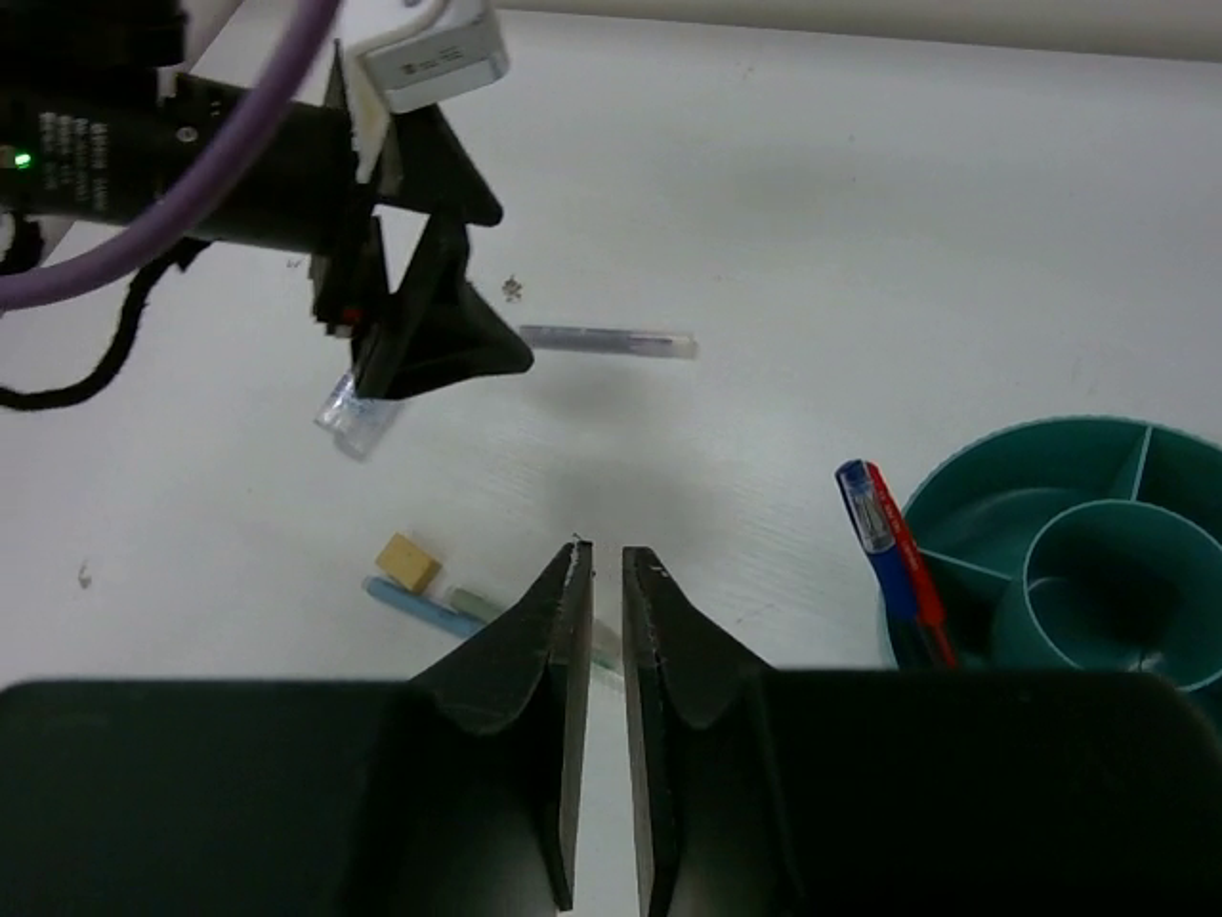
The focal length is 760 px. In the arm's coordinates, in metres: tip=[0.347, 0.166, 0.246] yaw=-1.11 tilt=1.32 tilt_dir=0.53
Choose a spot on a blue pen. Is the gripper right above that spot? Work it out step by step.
Blue pen: at (863, 505)
Where the gripper would land: (747, 714)
Gap right in the image ≈ 0.058 m
Gap up in the image ≈ 0.052 m
Image right, in the arm's axes = (cos(yaw), sin(yaw)) = (cos(-1.11), sin(-1.11)) = (0.445, -0.896)
Image up, in the arm's axes = (-sin(yaw), cos(yaw)) = (0.896, 0.445)
Move = gap right × image right + gap up × image up = 0.058 × (0.445, -0.896) + 0.052 × (0.896, 0.445) = (0.072, -0.029) m
Target = tip + move = (0.347, 0.166) + (0.072, -0.029) = (0.419, 0.137) m
Length of the move = √(0.072² + (-0.029)²) = 0.078 m
Lined up (within 0.02 m)? 0.078 ≥ 0.02, so no
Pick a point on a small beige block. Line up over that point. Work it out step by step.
Small beige block: at (401, 558)
Where the gripper would land: (747, 714)
Gap right in the image ≈ -0.190 m
Gap up in the image ≈ 0.091 m
Image right, in the arm's axes = (cos(yaw), sin(yaw)) = (cos(-1.11), sin(-1.11)) = (0.445, -0.896)
Image up, in the arm's axes = (-sin(yaw), cos(yaw)) = (0.896, 0.445)
Move = gap right × image right + gap up × image up = -0.190 × (0.445, -0.896) + 0.091 × (0.896, 0.445) = (-0.003, 0.211) m
Target = tip + move = (0.347, 0.166) + (-0.003, 0.211) = (0.344, 0.377) m
Length of the move = √((-0.003)² + 0.211²) = 0.211 m
Lined up already (within 0.02 m)? 0.211 ≥ 0.02, so no
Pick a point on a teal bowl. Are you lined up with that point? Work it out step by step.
Teal bowl: at (1066, 533)
Where the gripper would land: (747, 714)
Gap right in the image ≈ 0.127 m
Gap up in the image ≈ 0.045 m
Image right, in the arm's axes = (cos(yaw), sin(yaw)) = (cos(-1.11), sin(-1.11)) = (0.445, -0.896)
Image up, in the arm's axes = (-sin(yaw), cos(yaw)) = (0.896, 0.445)
Move = gap right × image right + gap up × image up = 0.127 × (0.445, -0.896) + 0.045 × (0.896, 0.445) = (0.097, -0.094) m
Target = tip + move = (0.347, 0.166) + (0.097, -0.094) = (0.444, 0.072) m
Length of the move = √(0.097² + (-0.094)²) = 0.135 m
Lined up (within 0.02 m)? 0.135 ≥ 0.02, so no
